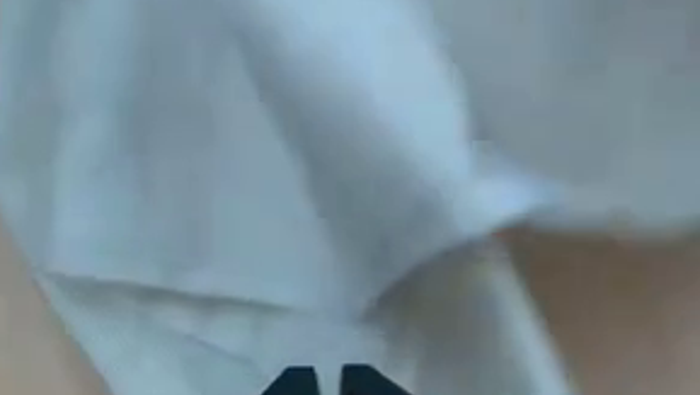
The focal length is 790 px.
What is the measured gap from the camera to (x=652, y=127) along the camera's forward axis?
0.790 feet

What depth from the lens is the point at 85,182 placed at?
0.813ft

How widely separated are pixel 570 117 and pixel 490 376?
0.08 m

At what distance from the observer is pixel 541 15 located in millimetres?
251

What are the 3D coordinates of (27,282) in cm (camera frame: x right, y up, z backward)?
(-10.4, -2.7, -24.2)

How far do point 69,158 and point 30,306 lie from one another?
0.163 feet

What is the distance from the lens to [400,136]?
0.23m

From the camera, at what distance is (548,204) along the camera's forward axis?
0.775 feet

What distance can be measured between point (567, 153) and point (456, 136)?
1.32 inches

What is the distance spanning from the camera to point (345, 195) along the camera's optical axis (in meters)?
0.24

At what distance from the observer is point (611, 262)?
0.761 ft

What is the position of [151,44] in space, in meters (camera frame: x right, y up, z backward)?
(-0.066, 0.050, -0.258)

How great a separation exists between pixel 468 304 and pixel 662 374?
0.06 m

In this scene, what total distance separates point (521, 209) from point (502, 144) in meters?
0.02

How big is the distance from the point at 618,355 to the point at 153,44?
171mm

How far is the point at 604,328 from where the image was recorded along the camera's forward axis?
0.747 feet

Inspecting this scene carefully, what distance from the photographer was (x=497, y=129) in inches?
9.59

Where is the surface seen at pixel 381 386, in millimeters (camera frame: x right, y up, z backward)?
(4, -23, -96)
